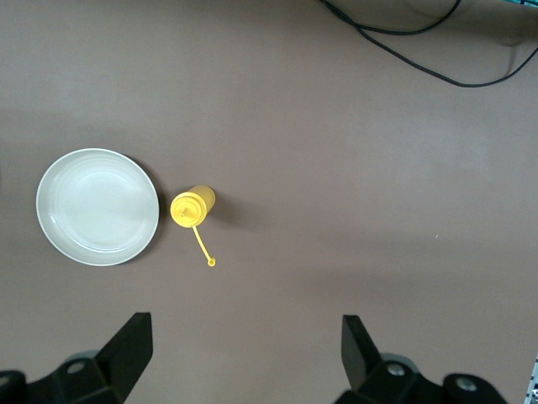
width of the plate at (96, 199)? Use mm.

roughly 197 mm

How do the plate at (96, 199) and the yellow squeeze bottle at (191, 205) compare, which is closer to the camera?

the yellow squeeze bottle

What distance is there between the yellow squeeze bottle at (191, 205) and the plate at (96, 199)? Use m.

roughly 0.237 m

